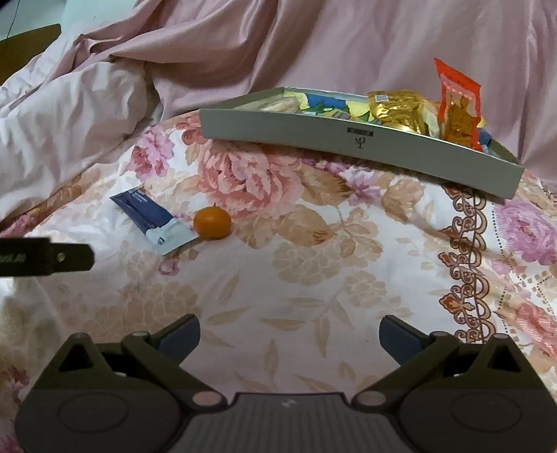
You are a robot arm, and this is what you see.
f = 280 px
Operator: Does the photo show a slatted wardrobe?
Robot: No.
Operator: How far is the spot at pixel (152,111) located from the upright red packet at (458,100) in inches? Roughly is fine. Leave out the unit. If something is missing from the image, reply "None".
Robot: 21
Operator: Let me know the depth of the floral bedspread at (324,259). Measure in inches. Roughly is fine. Leave out the unit. If something is missing from the image, reply "None".
Robot: 9
Operator: Point to a grey tray. If something is missing from the image, reply "None".
Robot: (362,142)
Operator: Find a gold packet and give the pixel. If something is missing from the image, reply "None".
Robot: (400,108)
